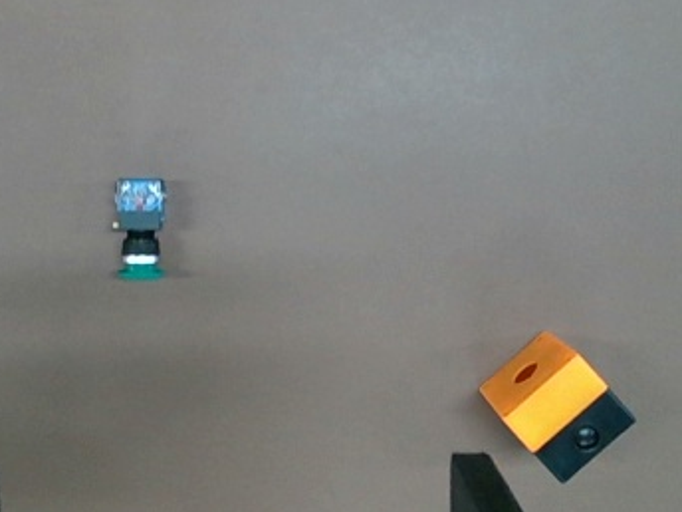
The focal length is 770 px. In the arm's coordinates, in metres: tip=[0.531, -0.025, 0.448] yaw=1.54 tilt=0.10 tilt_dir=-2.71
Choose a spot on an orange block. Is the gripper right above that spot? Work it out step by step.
Orange block: at (546, 384)
Spot straight below the gripper: (282, 248)
Offset right in the image ≈ 0.189 m
Offset up in the image ≈ -0.091 m
Image right, in the arm's axes = (cos(yaw), sin(yaw)) = (cos(1.54), sin(1.54)) = (0.031, 1.000)
Image up, in the arm's axes = (-sin(yaw), cos(yaw)) = (-1.000, 0.031)
Move = offset right × image right + offset up × image up = 0.189 × (0.031, 1.000) + (-0.091) × (-1.000, 0.031) = (0.097, 0.186) m
Target = tip + move = (0.531, -0.025) + (0.097, 0.186) = (0.628, 0.161) m
Length of the move = √(0.097² + 0.186²) = 0.210 m
Lined up (within 0.02 m)? 0.210 ≥ 0.02, so no
